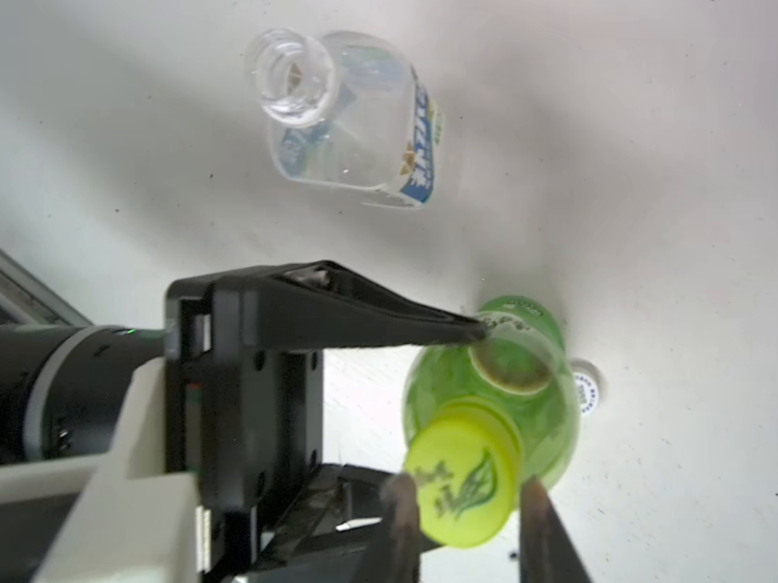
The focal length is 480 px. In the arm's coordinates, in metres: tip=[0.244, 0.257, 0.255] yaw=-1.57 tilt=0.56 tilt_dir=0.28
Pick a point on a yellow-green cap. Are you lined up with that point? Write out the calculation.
Yellow-green cap: pixel (462, 463)
Where the gripper would land: (477, 467)
Offset right in the image ≈ -0.004 m
Offset up in the image ≈ 0.001 m
Image right, in the arm's axes = (cos(yaw), sin(yaw)) = (cos(-1.57), sin(-1.57)) = (0.001, -1.000)
Image up, in the arm's axes = (-sin(yaw), cos(yaw)) = (1.000, 0.001)
Move = offset right · image right + offset up · image up = -0.004 · (0.001, -1.000) + 0.001 · (1.000, 0.001) = (0.001, 0.004) m
Goal = tip + move = (0.244, 0.257) + (0.001, 0.004) = (0.245, 0.261) m
Length of the move = √(0.001² + 0.004²) = 0.004 m
Lined up (within 0.02 m)? 0.004 < 0.02, so yes
